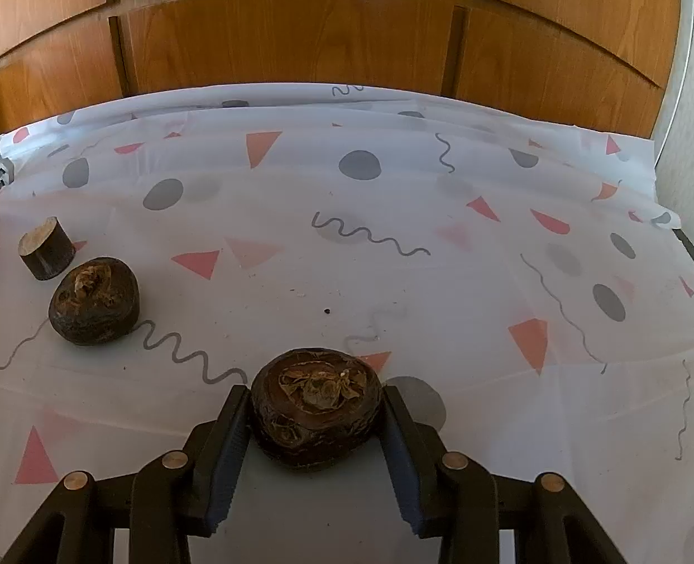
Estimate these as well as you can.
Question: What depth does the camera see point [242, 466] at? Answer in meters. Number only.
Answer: 0.10

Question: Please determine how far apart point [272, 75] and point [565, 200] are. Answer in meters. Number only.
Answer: 0.32

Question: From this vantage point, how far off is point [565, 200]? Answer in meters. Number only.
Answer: 0.25

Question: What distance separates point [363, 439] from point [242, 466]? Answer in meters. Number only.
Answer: 0.04

